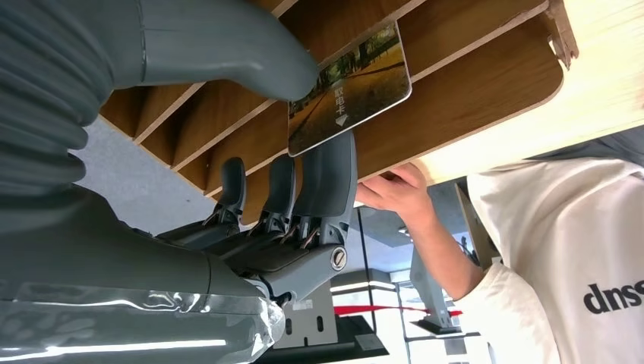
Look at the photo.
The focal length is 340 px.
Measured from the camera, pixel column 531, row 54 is 16.8 cm away.
